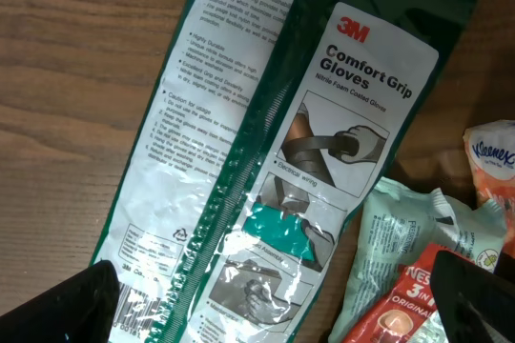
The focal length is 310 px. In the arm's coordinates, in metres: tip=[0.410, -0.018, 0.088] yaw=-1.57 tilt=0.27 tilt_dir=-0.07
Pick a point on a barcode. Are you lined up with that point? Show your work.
Barcode: at (138, 305)
Where the gripper would land: (266, 210)
Gap right in the picture ≈ -0.077 m
Gap up in the picture ≈ -0.062 m
Picture right, in the arm's axes = (cos(yaw), sin(yaw)) = (cos(-1.57), sin(-1.57)) = (0.001, -1.000)
Picture up, in the arm's axes = (-sin(yaw), cos(yaw)) = (1.000, 0.001)
Move = gap right × picture right + gap up × picture up = -0.077 × (0.001, -1.000) + (-0.062) × (1.000, 0.001) = (-0.062, 0.077) m
Target = tip + move = (0.410, -0.018) + (-0.062, 0.077) = (0.348, 0.059) m
Length of the move = √((-0.062)² + 0.077²) = 0.099 m
Lined up (within 0.02 m)? 0.099 ≥ 0.02, so no
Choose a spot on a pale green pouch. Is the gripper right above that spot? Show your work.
Pale green pouch: at (411, 219)
Where the gripper would land: (266, 210)
Gap right in the picture ≈ 0.079 m
Gap up in the picture ≈ -0.003 m
Picture right, in the arm's axes = (cos(yaw), sin(yaw)) = (cos(-1.57), sin(-1.57)) = (0.001, -1.000)
Picture up, in the arm's axes = (-sin(yaw), cos(yaw)) = (1.000, 0.001)
Move = gap right × picture right + gap up × picture up = 0.079 × (0.001, -1.000) + (-0.003) × (1.000, 0.001) = (-0.003, -0.079) m
Target = tip + move = (0.410, -0.018) + (-0.003, -0.079) = (0.407, -0.097) m
Length of the move = √((-0.003)² + (-0.079)²) = 0.079 m
Lined up (within 0.02 m)? 0.079 ≥ 0.02, so no
